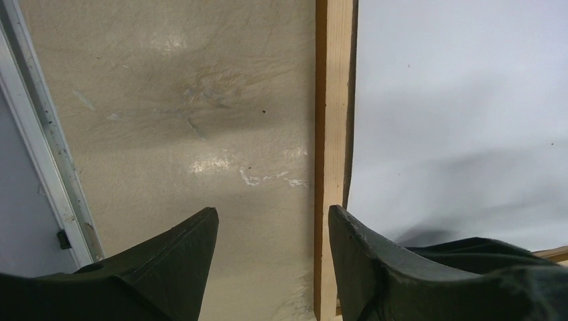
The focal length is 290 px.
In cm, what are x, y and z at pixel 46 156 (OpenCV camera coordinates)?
(-15.1, -0.4, 17.7)

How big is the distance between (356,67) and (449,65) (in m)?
0.07

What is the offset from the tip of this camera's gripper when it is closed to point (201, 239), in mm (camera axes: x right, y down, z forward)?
(-28, 6, -31)

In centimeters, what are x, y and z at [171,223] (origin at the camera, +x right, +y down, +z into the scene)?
(-8.5, 4.3, 20.8)

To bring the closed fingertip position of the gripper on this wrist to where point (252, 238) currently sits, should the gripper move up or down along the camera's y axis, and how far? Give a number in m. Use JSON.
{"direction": "down", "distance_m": 0.035}

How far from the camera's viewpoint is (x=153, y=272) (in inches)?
2.95

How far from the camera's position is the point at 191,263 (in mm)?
105

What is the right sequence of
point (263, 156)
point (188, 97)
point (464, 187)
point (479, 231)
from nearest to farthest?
point (188, 97) → point (263, 156) → point (464, 187) → point (479, 231)

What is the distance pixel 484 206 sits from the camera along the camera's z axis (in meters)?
0.27

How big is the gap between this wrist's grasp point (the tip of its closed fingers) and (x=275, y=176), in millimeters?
65

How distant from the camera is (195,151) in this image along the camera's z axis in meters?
0.19

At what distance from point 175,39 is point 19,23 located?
7.4 cm

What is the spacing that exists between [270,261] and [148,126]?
145 mm

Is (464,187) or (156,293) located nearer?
(156,293)

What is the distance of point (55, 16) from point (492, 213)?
0.37 meters

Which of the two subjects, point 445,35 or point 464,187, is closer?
point 445,35

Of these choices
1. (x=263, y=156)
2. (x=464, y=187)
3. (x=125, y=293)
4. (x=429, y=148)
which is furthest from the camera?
(x=464, y=187)

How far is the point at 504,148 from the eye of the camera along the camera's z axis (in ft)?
0.82

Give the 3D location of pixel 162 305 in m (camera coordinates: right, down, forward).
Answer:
(-0.036, 0.040, 0.081)

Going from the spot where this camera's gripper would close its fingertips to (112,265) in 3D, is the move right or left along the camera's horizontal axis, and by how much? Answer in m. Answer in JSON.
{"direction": "left", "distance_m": 0.037}

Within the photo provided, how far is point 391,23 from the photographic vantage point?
183 mm

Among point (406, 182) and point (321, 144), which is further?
point (406, 182)

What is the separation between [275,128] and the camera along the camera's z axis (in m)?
0.20

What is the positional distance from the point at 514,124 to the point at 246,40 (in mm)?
230

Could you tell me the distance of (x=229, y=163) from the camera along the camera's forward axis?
0.654 ft

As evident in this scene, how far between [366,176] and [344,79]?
3.45 inches

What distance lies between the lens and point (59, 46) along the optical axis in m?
0.15
